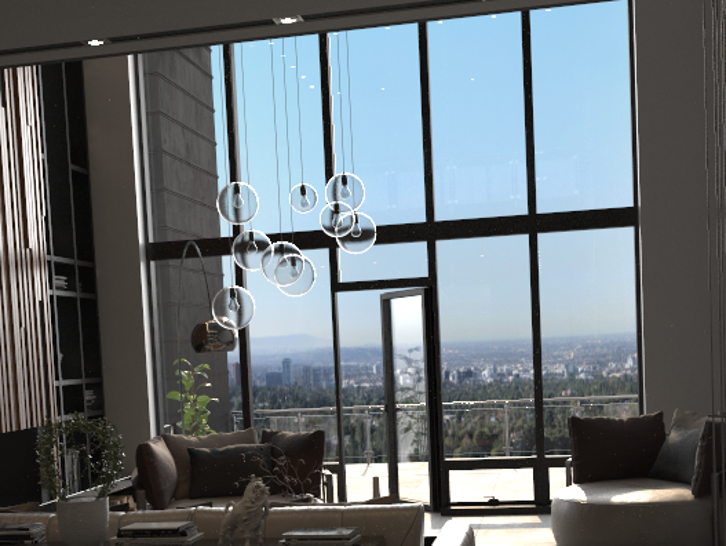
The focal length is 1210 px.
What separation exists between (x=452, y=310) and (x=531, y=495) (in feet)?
5.69

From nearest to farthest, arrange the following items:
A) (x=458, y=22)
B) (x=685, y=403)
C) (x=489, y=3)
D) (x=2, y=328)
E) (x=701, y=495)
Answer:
(x=489, y=3) < (x=701, y=495) < (x=2, y=328) < (x=685, y=403) < (x=458, y=22)

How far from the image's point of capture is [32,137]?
30.5 feet

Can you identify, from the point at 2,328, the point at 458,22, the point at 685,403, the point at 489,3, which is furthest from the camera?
the point at 458,22

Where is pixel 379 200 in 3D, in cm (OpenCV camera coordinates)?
(14, -61, 1074)

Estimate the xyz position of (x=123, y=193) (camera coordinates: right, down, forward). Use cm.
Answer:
(-213, -70, 1082)

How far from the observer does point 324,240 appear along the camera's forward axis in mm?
10686

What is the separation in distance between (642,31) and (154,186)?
4343 millimetres

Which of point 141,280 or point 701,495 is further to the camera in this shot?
point 141,280

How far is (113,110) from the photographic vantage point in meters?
10.9

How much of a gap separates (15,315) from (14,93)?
1660 millimetres

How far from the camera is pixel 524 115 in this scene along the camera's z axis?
10.6 m

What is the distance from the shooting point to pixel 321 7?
4.37 metres

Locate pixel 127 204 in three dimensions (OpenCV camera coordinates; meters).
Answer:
(-2.09, -0.60, 10.81)

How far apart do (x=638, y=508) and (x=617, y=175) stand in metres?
3.49

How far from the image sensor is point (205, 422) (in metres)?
10.9

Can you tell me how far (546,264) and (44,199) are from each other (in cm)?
423

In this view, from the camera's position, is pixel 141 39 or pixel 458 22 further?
pixel 458 22

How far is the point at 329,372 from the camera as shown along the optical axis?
10.7 m

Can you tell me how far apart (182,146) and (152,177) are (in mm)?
388

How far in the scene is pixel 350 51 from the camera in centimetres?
1085

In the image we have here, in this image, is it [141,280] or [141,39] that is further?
[141,280]

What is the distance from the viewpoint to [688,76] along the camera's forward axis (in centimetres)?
1015
